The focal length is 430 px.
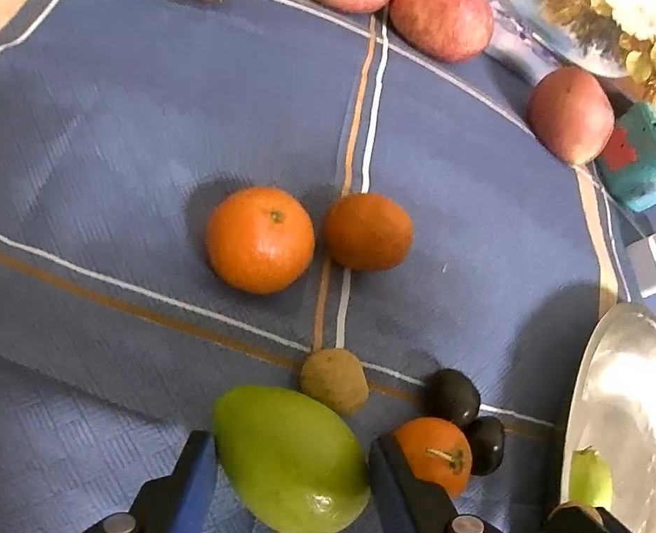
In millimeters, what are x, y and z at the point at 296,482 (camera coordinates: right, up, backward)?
(-7, -55, -101)

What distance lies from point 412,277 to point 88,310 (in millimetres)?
141

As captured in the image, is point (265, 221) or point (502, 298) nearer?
point (265, 221)

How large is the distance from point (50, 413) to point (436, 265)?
0.592 feet

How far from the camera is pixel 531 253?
247 mm

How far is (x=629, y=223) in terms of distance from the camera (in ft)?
1.161

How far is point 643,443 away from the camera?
25.2cm

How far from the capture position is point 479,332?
0.679 ft

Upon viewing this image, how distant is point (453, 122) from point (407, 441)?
20.4cm

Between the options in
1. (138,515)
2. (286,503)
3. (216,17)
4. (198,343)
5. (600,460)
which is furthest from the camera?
(216,17)

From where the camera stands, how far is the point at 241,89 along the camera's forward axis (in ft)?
0.669

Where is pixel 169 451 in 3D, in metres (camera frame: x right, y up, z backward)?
(-0.054, -0.062, -0.130)

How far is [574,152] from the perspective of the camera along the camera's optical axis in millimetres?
298

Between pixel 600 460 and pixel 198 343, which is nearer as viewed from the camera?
pixel 198 343

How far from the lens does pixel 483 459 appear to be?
16.4 cm

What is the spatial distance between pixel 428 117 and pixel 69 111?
0.660 feet

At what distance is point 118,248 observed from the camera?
0.491 feet

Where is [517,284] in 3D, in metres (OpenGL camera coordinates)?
(0.109, -0.007, -0.232)

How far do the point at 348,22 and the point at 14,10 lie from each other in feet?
0.710

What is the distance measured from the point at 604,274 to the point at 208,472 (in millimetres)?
301

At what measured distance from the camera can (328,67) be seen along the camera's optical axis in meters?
0.237

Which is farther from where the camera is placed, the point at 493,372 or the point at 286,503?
the point at 493,372

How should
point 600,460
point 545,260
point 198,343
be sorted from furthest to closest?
point 545,260, point 600,460, point 198,343
